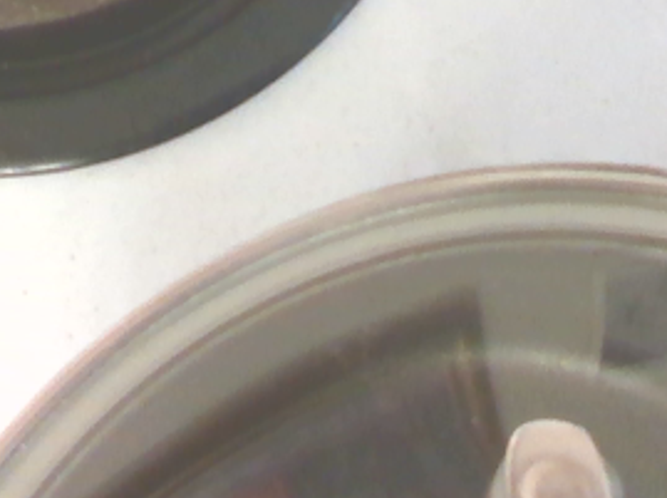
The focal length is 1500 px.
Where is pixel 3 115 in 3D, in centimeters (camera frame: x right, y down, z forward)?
(-6.4, -2.6, 29.0)

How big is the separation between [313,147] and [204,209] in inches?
0.97

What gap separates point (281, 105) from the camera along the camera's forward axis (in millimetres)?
297

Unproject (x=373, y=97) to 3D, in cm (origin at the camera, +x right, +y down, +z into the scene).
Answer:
(0.8, -3.0, 29.8)

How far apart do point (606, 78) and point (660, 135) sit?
16 mm

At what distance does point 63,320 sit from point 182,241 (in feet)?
0.090

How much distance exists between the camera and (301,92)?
297 mm

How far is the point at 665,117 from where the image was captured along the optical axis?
299mm

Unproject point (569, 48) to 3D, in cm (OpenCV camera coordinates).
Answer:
(4.7, -4.0, 30.0)

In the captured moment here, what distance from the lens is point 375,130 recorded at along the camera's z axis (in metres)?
0.297

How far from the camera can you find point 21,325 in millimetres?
291

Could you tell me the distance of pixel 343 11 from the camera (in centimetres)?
29.6

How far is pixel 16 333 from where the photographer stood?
291 mm

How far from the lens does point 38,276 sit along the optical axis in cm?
29.2

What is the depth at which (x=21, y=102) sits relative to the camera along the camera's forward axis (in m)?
0.290
